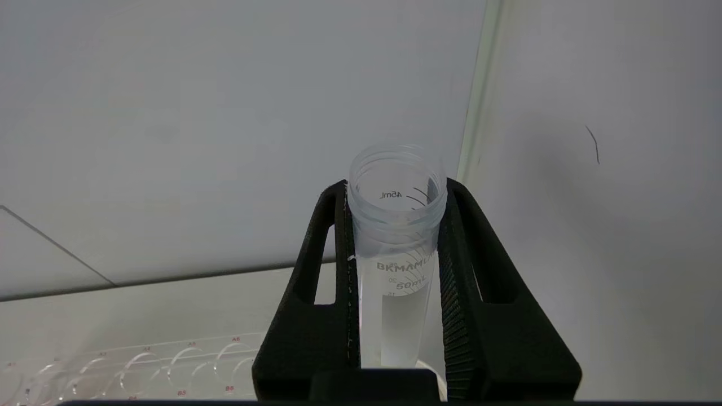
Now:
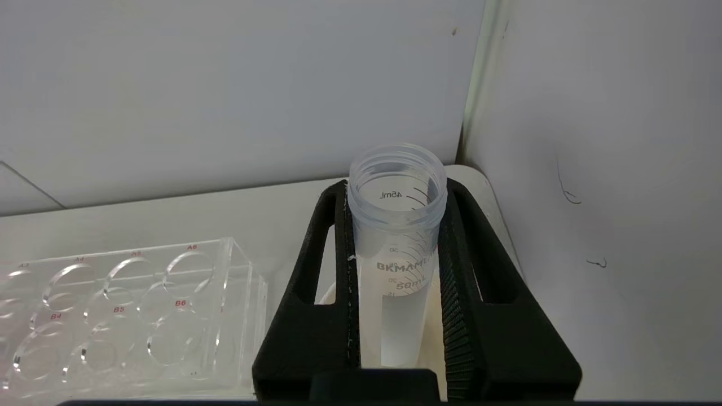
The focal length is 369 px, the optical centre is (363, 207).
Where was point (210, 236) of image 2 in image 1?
[240, 314]
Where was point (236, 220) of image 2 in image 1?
[261, 299]
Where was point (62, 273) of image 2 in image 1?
[132, 360]
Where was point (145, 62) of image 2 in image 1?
[197, 187]
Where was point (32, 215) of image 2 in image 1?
[87, 293]
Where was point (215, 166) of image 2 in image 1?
[243, 252]
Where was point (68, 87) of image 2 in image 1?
[135, 205]
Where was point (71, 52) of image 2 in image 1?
[142, 184]
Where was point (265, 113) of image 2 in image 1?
[287, 216]
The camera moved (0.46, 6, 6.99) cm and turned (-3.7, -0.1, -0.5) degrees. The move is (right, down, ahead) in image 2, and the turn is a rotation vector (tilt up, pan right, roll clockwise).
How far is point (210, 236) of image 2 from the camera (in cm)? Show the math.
Same point in image 1: (240, 314)
Lens distortion: small
Corrected for the turn = (240, 314) rotated by (3.7, 0.1, 0.5) degrees = (242, 288)
Shift in y = 288 - 236 = 52 px
Pixels from centre = 288 - 207 = 81 px
Depth = (focal length * move down - pixels from centre * move ahead) / shift = (369 * 6 - 81 * 6.99) / 52 = (2214 - 566.19) / 52 = 1647.81 / 52 = 31.7 cm
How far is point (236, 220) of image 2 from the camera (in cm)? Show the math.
Same point in image 1: (261, 299)
Lens distortion: small
Corrected for the turn = (261, 299) rotated by (3.7, 0.1, 0.5) degrees = (262, 273)
Shift in y = 273 - 220 = 53 px
Pixels from centre = 273 - 207 = 66 px
Depth = (focal length * move down - pixels from centre * move ahead) / shift = (369 * 6 - 66 * 6.99) / 53 = (2214 - 461.34) / 53 = 1752.66 / 53 = 33.1 cm
